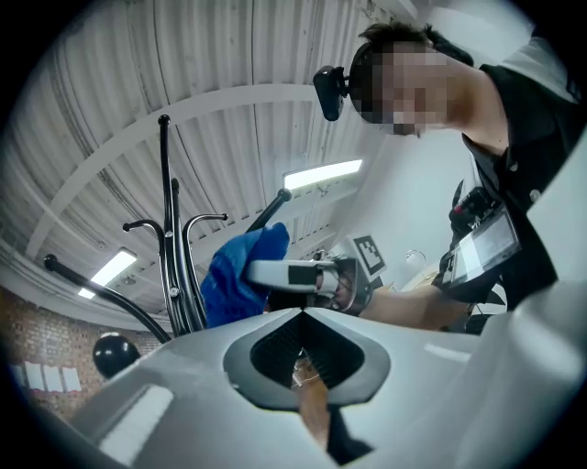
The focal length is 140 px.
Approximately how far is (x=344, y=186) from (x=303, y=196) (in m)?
1.00

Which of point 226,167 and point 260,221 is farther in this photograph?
point 226,167

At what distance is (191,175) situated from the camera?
1.21 m

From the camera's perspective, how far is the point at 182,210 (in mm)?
1425

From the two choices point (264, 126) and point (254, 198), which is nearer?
point (264, 126)

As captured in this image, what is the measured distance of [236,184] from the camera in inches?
65.38

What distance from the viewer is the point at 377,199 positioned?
104.51 inches

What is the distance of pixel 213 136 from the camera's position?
106.0 centimetres

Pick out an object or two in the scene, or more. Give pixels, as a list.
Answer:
- pole (169, 238)

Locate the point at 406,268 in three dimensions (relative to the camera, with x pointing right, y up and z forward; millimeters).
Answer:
(2452, -671, 2666)

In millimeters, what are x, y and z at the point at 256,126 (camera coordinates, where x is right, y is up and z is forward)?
(-465, 1224, 1219)

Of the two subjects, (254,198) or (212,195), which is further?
(254,198)

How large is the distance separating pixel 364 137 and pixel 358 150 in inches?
11.29

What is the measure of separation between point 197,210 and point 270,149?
1231 mm

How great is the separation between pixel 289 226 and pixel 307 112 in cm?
231.9

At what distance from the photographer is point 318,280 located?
0.15 meters

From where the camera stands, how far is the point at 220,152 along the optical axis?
1.23 metres

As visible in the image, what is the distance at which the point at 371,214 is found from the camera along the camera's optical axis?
2971 millimetres
